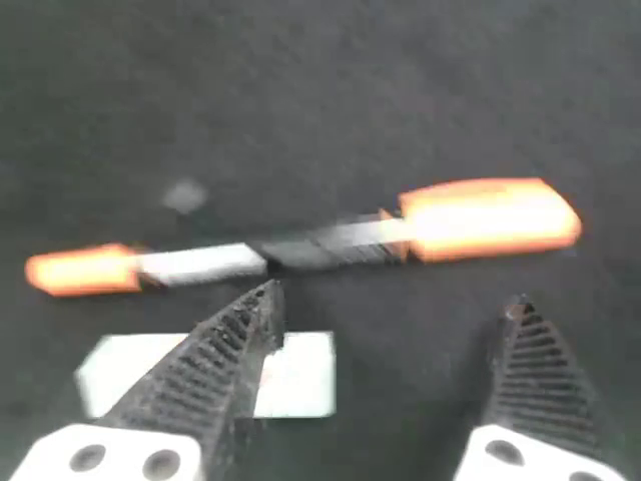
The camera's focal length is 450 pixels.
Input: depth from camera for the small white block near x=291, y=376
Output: Around 123 mm
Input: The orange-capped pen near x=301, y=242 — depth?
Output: Around 130 mm
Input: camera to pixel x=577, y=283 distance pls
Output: Around 131 mm
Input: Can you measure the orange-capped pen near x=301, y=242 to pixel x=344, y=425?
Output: Around 55 mm
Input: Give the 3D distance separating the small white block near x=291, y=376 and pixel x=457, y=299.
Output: Around 52 mm
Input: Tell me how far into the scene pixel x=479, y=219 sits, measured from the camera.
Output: Around 125 mm
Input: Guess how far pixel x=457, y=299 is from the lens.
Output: Around 131 mm
